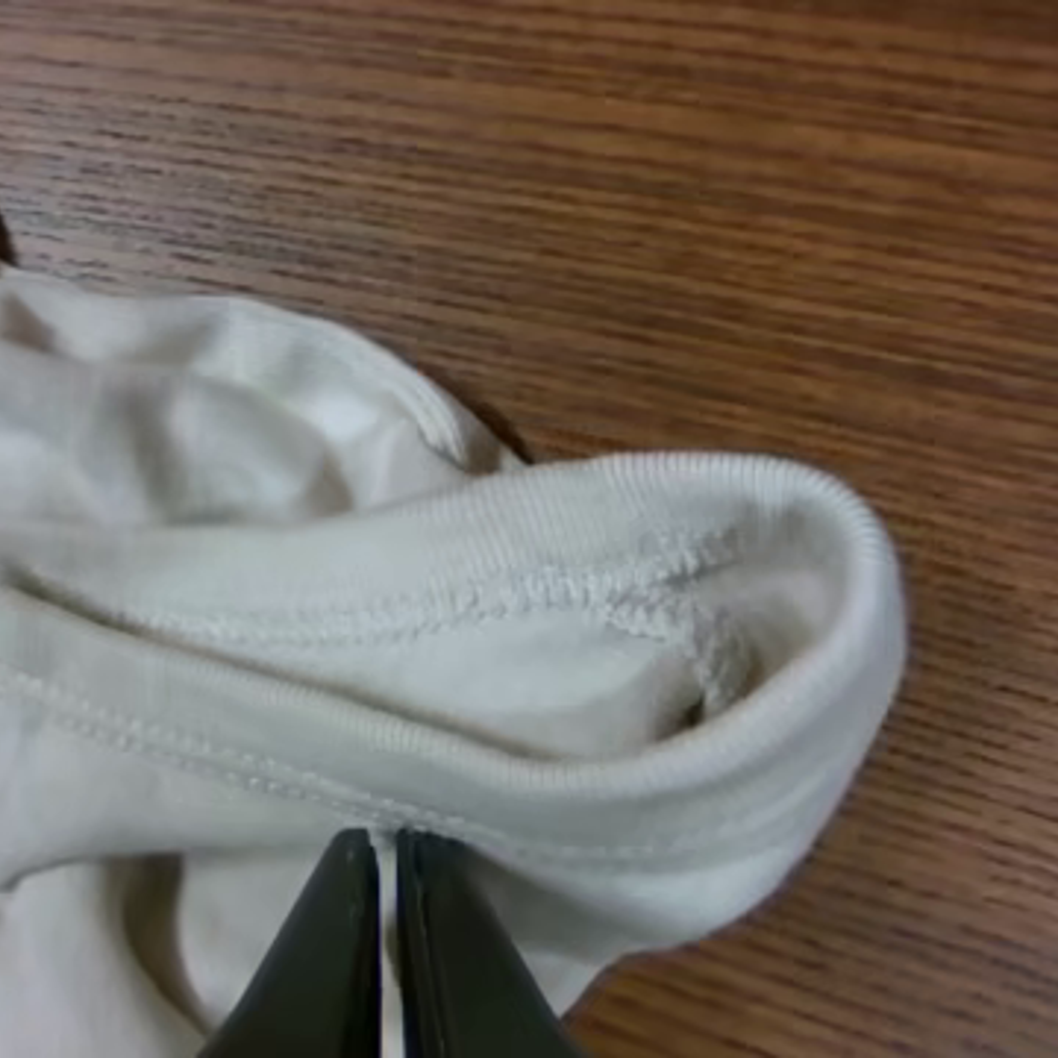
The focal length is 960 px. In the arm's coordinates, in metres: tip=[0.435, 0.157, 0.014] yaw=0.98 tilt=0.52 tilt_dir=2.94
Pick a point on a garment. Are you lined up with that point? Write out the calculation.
Garment: at (336, 621)
Where the gripper would land: (446, 822)
Offset right in the image ≈ -0.012 m
Offset up in the image ≈ 0.025 m
Image right, in the arm's axes = (cos(yaw), sin(yaw)) = (cos(0.98), sin(0.98)) = (0.557, 0.830)
Image up, in the arm's axes = (-sin(yaw), cos(yaw)) = (-0.830, 0.557)
Move = offset right * image right + offset up * image up = -0.012 * (0.557, 0.830) + 0.025 * (-0.830, 0.557) = (-0.027, 0.004) m
Goal = tip + move = (0.435, 0.157) + (-0.027, 0.004) = (0.408, 0.161) m
Length of the move = sqrt((-0.027)^2 + 0.004^2) = 0.027 m
Lined up (within 0.02 m)? 0.027 >= 0.02, so no
